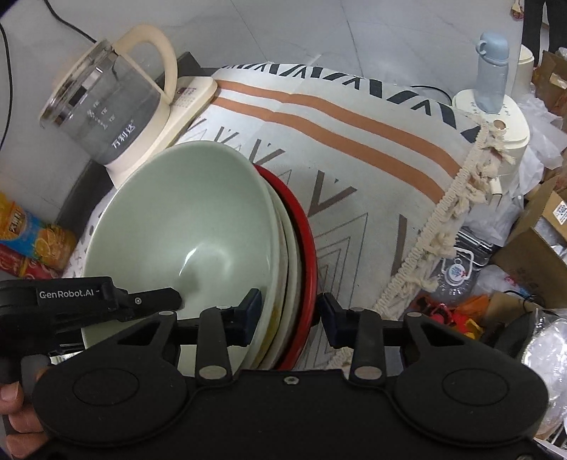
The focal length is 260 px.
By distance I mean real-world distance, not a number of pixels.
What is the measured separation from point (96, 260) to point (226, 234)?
0.098m

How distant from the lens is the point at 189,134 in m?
0.322

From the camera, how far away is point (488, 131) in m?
0.179

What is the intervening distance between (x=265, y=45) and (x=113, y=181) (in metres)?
0.484

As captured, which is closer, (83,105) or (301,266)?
(301,266)

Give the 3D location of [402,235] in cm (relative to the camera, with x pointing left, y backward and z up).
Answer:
(-8.0, -17.7, -0.1)

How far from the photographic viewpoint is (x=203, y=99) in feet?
1.060

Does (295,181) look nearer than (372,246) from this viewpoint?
No

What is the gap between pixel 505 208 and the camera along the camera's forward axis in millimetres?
510

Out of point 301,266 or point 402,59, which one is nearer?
point 301,266

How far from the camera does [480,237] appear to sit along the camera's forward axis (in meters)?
0.550

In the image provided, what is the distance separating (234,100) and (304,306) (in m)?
0.303

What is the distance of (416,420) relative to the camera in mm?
38

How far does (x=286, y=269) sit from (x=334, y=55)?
0.863 meters

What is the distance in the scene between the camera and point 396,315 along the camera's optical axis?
0.173 m

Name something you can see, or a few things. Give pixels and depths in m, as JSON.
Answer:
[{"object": "green bowl", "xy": [184, 226], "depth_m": 0.177}]

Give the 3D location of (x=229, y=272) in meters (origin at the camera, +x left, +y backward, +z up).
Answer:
(0.041, -0.172, -0.026)

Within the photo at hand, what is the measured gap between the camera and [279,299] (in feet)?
0.336
